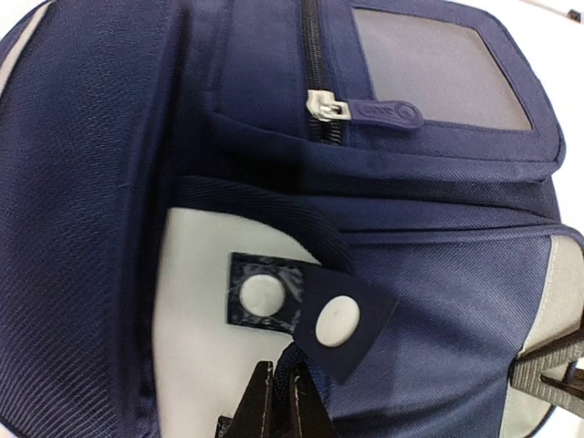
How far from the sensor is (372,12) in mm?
130

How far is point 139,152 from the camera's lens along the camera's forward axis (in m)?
0.096

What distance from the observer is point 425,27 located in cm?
13.3

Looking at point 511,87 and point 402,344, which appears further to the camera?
point 511,87

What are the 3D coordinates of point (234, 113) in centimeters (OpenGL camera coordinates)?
(-1.8, 3.5, -10.5)

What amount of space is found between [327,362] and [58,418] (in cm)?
9.8

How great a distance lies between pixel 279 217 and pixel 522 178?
0.107 metres

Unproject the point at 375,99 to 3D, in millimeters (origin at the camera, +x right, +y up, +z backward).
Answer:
(36, 45, -114)

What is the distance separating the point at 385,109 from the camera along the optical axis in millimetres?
110

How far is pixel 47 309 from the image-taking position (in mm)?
81

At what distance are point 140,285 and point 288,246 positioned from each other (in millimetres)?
51

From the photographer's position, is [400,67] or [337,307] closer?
[337,307]

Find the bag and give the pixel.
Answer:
(438,301)

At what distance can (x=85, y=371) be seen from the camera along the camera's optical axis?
0.261ft

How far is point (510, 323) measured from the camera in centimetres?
10.3

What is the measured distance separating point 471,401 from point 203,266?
0.424 feet

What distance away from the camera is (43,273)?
0.272ft
